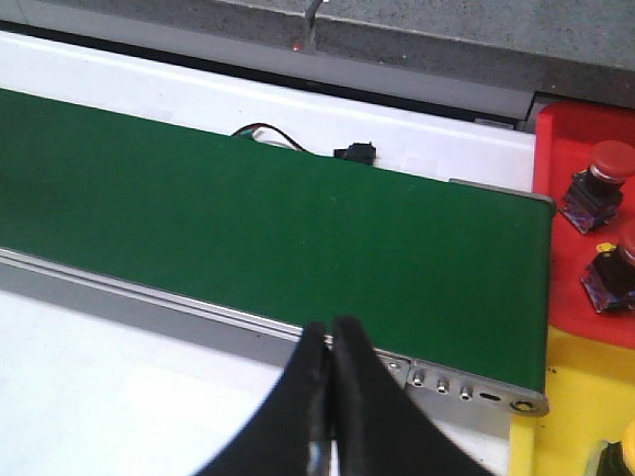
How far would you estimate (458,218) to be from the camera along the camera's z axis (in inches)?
15.18

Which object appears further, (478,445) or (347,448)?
(478,445)

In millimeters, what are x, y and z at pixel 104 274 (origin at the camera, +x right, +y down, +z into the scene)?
(-141, 24, 364)

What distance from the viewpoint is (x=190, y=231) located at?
1.258 feet

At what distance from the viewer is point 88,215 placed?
394mm

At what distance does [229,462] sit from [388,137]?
0.496m

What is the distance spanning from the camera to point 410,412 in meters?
0.078

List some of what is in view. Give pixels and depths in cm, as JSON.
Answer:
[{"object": "yellow tray", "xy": [570, 394], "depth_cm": 37.7}, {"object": "red tray", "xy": [559, 184], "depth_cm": 49.5}]

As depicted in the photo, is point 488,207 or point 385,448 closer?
point 385,448

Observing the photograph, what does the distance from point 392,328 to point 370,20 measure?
31.0 centimetres

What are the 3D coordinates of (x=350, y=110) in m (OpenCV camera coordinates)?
(0.035, -0.135, 0.566)

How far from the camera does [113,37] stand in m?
0.625

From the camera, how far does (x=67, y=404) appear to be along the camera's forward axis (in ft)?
1.261

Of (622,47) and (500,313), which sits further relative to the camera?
(622,47)

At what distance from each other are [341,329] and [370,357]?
0.049 ft

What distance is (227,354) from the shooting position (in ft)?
1.329

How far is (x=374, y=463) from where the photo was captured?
6.6 centimetres

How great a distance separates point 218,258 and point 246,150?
0.103m
